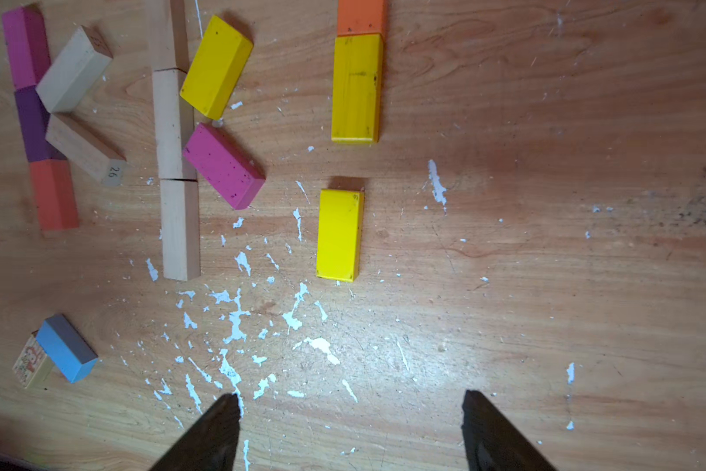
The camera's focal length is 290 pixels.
Operator: Operator check: the magenta block at (228, 172) left or right of TCP?
Robot: Left!
Operator: What depth would a depth sensor at the camera report for the orange block at (359, 25)?
Robot: Looks like 18.2 centimeters.
Operator: Is the gripper's aim off the small yellow block at (342, 205) by no more than 4 centimeters? (yes/no)
Robot: yes
Operator: How far ahead of the fingertips, along the gripper's axis, is the small yellow block at (342, 205)?
Robot: Still 12.5 centimeters.
Operator: How far does the arm still need to advance before the fingertips are even with the magenta block at (228, 172)?
Robot: That'd be 15.2 centimeters.
Operator: Tell me the sideways offset of the orange block at (359, 25) relative to the end effector.
Robot: Approximately 0.3 centimeters right.
